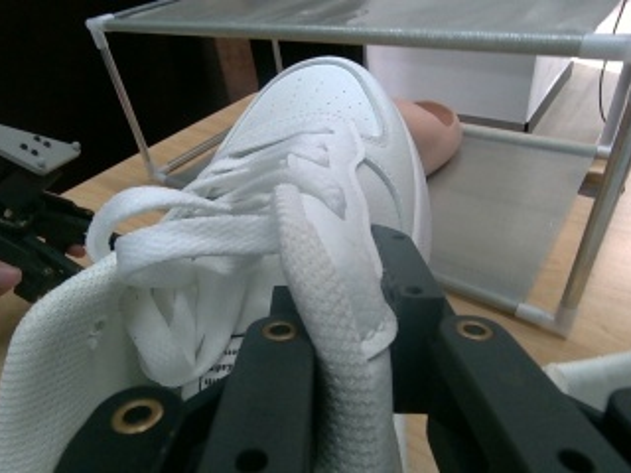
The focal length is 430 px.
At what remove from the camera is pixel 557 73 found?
1.89 m

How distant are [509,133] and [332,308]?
0.51m

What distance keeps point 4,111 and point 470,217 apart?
47.84 inches

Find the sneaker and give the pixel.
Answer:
[332, 138]

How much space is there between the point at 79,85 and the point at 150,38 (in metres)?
0.30

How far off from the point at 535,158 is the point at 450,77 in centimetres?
148.1

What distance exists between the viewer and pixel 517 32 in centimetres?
21.3

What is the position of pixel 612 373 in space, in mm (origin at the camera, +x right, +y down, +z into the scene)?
(126, 58, 181)

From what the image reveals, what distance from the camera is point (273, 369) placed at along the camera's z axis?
0.06m

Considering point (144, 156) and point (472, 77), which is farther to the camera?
point (472, 77)

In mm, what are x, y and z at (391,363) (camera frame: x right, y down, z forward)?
(14, 23, 77)

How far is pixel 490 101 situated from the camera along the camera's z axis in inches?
69.02

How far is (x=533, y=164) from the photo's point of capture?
0.45 m

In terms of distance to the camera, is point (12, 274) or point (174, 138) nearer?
point (12, 274)

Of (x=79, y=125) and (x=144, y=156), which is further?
(x=79, y=125)

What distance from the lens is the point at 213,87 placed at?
1.65m

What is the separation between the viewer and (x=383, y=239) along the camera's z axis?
102 mm

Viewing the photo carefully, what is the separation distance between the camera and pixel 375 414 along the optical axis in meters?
0.07
